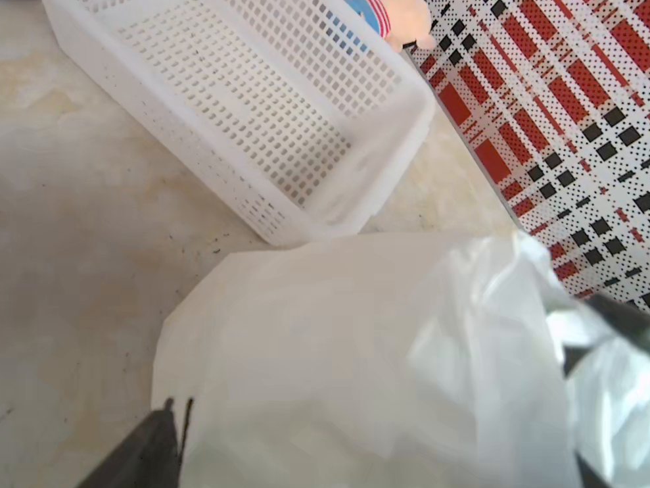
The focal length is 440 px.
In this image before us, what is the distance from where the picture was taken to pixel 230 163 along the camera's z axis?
0.321 meters

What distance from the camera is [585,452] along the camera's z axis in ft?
0.322

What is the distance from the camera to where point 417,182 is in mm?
574

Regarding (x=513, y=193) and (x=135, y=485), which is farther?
(x=513, y=193)

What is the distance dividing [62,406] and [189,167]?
197 millimetres

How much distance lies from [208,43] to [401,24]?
283mm

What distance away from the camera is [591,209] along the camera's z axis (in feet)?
2.071

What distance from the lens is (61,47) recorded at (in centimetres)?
40.6

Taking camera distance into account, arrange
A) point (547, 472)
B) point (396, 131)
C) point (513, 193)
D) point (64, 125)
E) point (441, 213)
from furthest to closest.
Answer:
point (513, 193) → point (441, 213) → point (396, 131) → point (64, 125) → point (547, 472)

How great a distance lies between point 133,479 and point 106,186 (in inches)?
13.54

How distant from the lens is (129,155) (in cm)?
40.0

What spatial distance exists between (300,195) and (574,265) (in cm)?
46.4

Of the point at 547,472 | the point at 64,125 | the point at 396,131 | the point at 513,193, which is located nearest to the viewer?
the point at 547,472

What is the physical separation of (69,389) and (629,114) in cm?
67.1

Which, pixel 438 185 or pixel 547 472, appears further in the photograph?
pixel 438 185

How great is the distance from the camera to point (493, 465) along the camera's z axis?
81mm

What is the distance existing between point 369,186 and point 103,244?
223mm

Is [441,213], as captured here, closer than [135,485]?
No

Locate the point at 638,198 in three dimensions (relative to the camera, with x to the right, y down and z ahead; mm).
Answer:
(425, -59, 584)

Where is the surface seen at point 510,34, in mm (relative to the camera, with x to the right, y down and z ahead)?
(286, -302, 638)

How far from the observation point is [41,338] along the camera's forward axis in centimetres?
32.0

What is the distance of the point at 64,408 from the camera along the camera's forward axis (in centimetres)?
31.1

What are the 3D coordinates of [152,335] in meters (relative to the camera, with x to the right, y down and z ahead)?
(-0.130, 0.062, 0.353)
